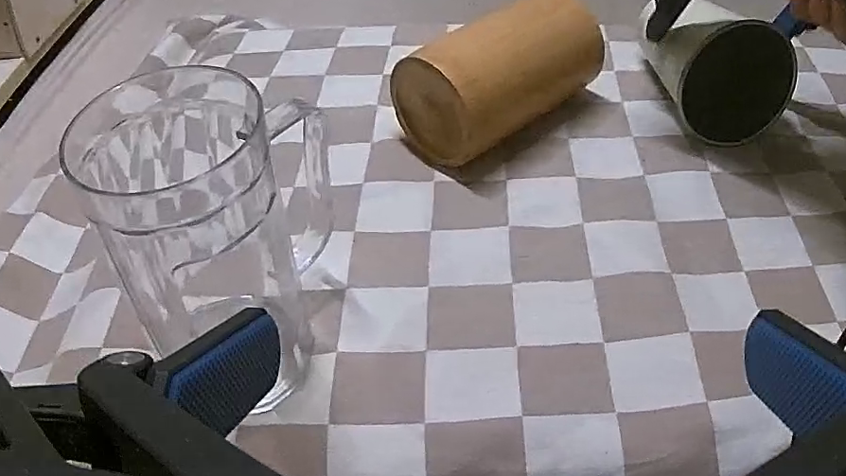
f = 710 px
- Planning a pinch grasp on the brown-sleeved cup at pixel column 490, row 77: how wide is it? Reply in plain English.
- For the brown-sleeved cup at pixel column 490, row 77, the width is 0.065 metres.
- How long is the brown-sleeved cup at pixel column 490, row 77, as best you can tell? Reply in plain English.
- From one end to the other, the brown-sleeved cup at pixel column 490, row 77 is roughly 0.136 metres.
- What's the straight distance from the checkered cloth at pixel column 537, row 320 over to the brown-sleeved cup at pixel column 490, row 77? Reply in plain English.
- Straight-line distance, the checkered cloth at pixel column 537, row 320 to the brown-sleeved cup at pixel column 490, row 77: 0.135 metres.
